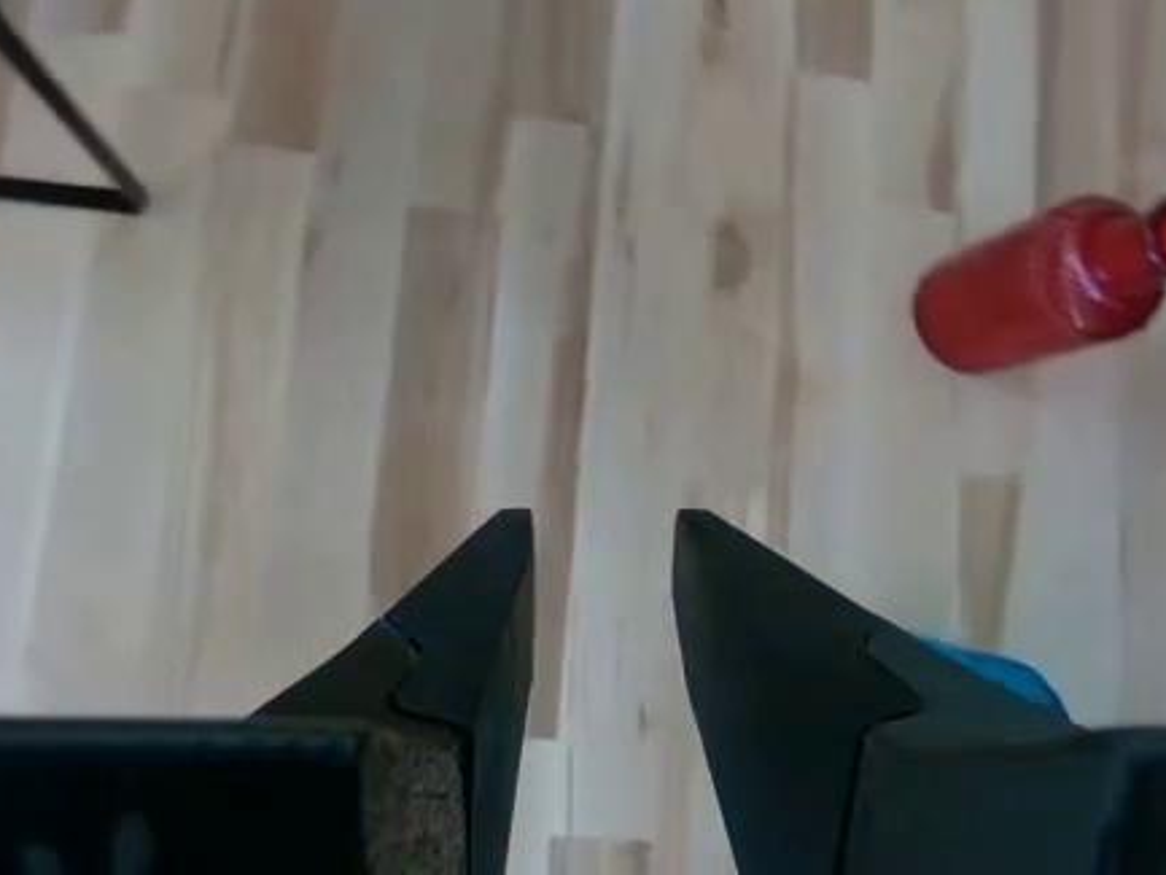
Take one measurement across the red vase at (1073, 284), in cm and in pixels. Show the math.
Physical span: about 5.3 cm
Endpoints: (1041, 216), (1099, 340)
Apparent span = sqrt((1099 - 1041)^2 + (340 - 216)^2) = 137 px
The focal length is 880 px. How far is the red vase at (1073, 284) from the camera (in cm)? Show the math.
Depth = focal length * physical span / apparent span = 880 * 5.3 / 137 = 34.0 cm
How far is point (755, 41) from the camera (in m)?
0.428
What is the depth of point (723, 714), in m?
0.088
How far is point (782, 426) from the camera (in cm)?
40.4
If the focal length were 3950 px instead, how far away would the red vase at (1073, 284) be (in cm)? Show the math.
Depth = focal length * physical span / apparent span = 3950 * 5.3 / 137 = 152.8 cm
